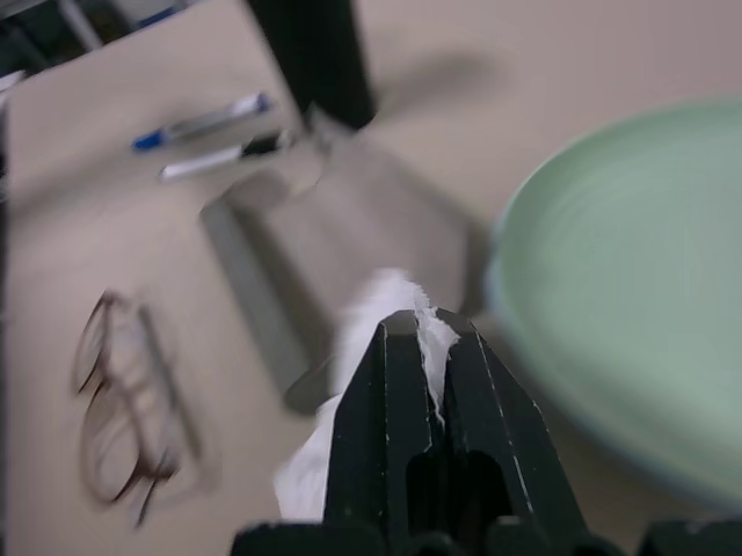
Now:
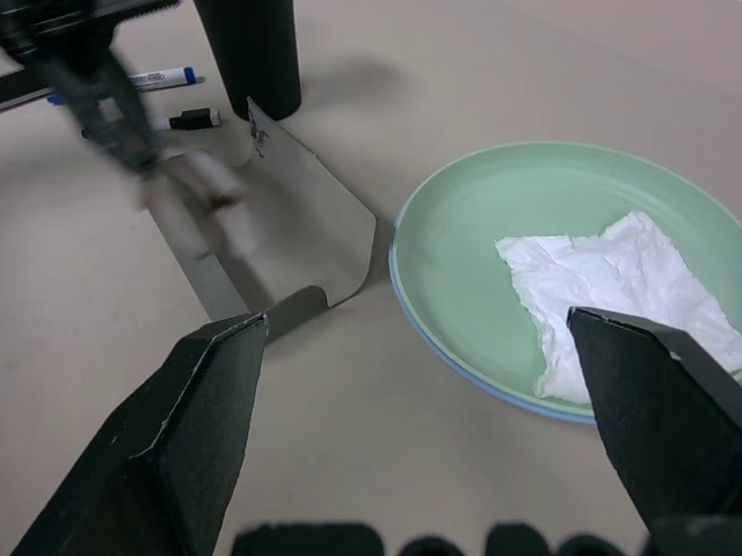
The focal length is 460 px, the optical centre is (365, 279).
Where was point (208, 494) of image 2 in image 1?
on the gripper
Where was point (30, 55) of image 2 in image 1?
moved
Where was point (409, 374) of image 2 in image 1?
hidden
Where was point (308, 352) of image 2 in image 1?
hidden
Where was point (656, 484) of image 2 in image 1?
on the gripper
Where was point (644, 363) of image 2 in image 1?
on the gripper
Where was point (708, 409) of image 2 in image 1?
on the gripper
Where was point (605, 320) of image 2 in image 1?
on the gripper
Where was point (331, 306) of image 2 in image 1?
hidden
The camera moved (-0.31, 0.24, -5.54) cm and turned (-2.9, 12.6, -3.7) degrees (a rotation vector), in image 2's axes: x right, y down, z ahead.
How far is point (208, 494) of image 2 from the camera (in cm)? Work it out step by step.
Match in image 1: it moves with the camera, so can't triangulate
Depth by eye ~ 7.0 cm
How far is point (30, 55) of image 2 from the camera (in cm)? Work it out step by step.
Match in image 1: it moved, so can't triangulate
Depth by eye ~ 19.7 cm
